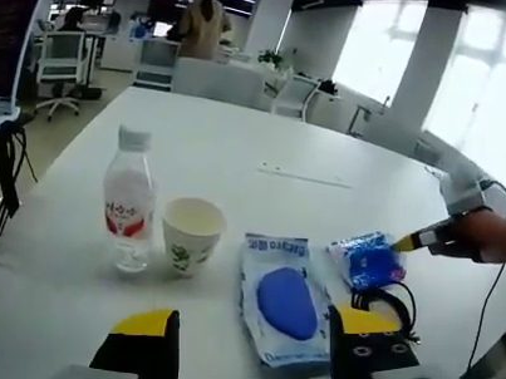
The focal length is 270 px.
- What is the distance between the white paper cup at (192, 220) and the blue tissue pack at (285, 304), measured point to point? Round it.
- 15 cm
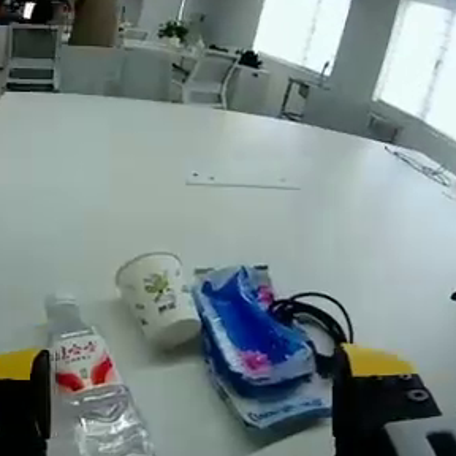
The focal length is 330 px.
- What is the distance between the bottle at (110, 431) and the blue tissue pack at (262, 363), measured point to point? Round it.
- 15 cm
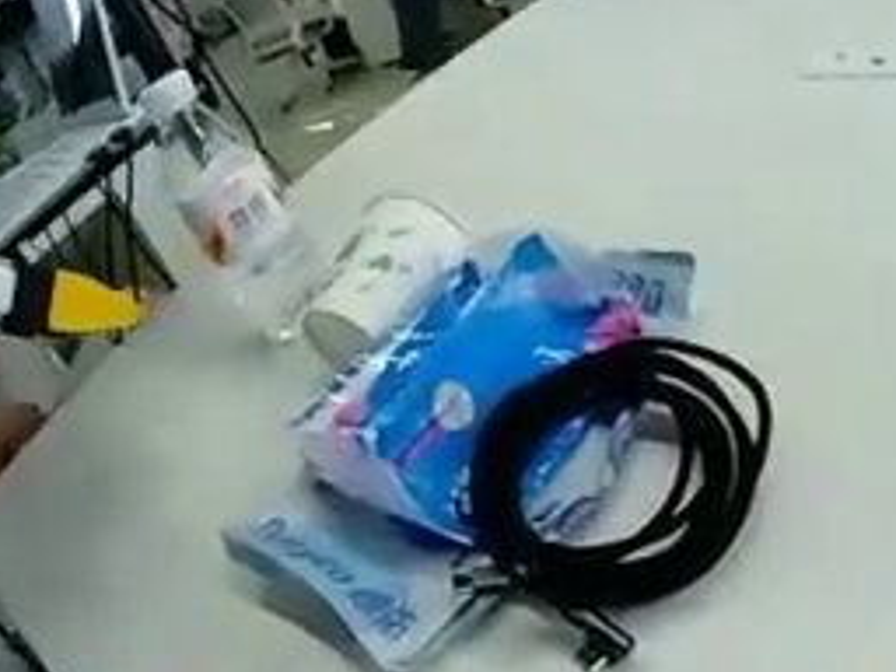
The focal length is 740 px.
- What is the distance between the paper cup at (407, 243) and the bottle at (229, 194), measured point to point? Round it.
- 11 cm
